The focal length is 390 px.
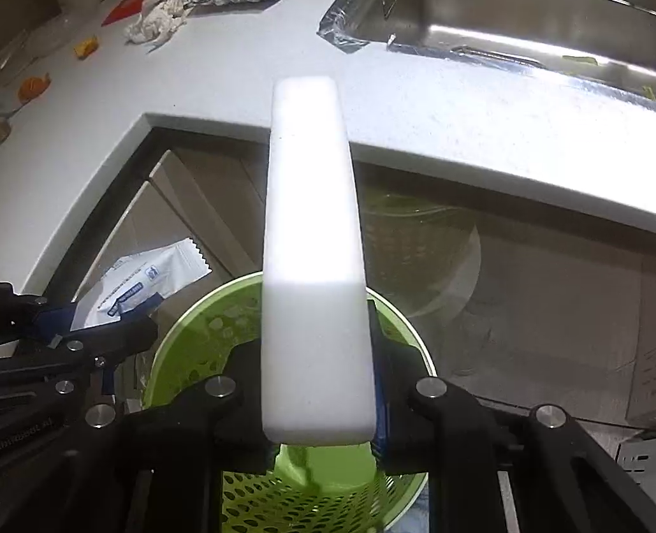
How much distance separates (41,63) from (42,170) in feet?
1.056

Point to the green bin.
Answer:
[294, 515]

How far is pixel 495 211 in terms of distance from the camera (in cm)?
23.5

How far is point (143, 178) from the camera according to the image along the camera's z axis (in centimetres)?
31.8

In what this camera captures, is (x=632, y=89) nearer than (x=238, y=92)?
No

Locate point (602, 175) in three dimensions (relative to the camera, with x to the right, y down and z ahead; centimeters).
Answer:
(15.6, -4.6, 17.9)

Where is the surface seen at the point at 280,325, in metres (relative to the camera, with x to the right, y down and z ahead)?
(-0.010, 0.012, 0.080)

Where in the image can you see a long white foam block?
(313,241)

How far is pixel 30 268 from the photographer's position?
22.7 cm

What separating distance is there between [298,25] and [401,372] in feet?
1.027

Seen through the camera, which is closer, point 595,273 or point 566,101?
point 566,101

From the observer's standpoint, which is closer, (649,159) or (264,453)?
(264,453)

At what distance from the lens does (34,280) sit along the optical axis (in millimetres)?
228

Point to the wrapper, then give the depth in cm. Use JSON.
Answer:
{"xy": [147, 278], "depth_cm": 16.5}

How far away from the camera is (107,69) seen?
33.9cm

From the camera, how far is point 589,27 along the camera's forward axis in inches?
17.06

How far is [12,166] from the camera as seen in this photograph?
30.0 centimetres

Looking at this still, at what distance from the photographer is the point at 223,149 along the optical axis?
0.304 meters

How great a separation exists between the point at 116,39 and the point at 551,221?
19.82 inches

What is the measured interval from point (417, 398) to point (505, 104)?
0.206 metres
